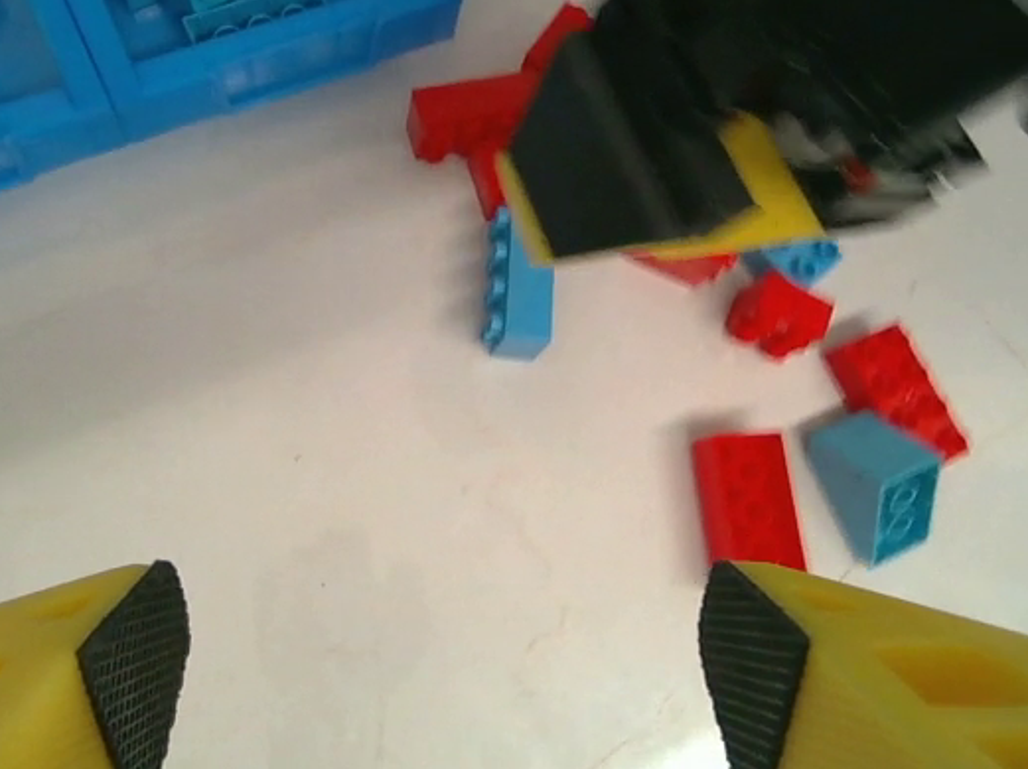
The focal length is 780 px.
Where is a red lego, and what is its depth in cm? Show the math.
Location: (740, 468)
Edge pixels: (700, 512), (792, 496)
Size in the image = √((792 - 700)² + (512 - 496)²) = 93 px
True size ≈ 3.7 cm
Distance = focal length · true size / size in the image = 780 · 3.7 / 93 = 31.0 cm
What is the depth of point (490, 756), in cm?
29.3
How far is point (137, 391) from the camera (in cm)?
31.7
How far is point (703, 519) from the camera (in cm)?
32.8
